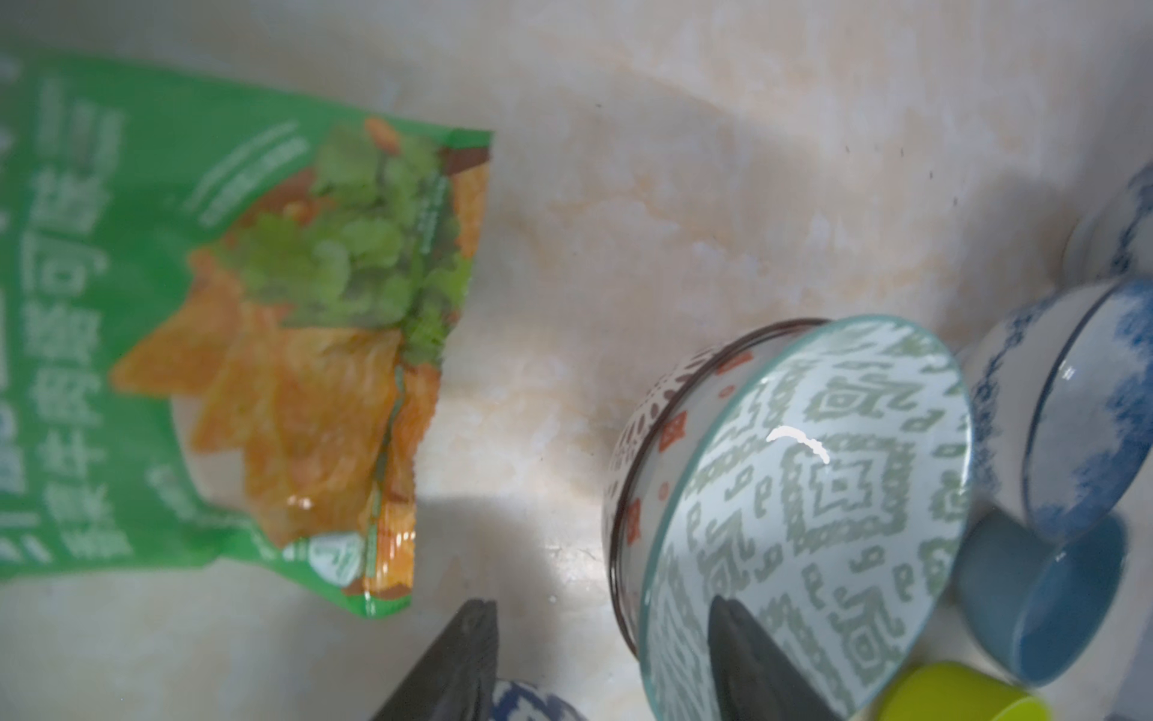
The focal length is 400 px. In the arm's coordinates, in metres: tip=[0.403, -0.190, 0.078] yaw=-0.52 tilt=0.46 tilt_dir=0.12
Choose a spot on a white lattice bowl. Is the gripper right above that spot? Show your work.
White lattice bowl: at (649, 430)
Going straight down, the gripper lands at: (526, 487)
Gap right in the image ~ 0.019 m
Gap up in the image ~ 0.036 m
Image right, in the arm's axes = (cos(yaw), sin(yaw)) = (cos(-0.52), sin(-0.52)) = (0.868, -0.497)
Image up, in the arm's axes = (-sin(yaw), cos(yaw)) = (0.497, 0.868)
Move = gap right * image right + gap up * image up = 0.019 * (0.868, -0.497) + 0.036 * (0.497, 0.868) = (0.034, 0.022) m
Goal = tip + move = (0.403, -0.190) + (0.034, 0.022) = (0.437, -0.168) m
Distance to move = sqrt(0.034**2 + 0.022**2) = 0.040 m
Lined up (within 0.02 m)? 0.040 >= 0.02, so no
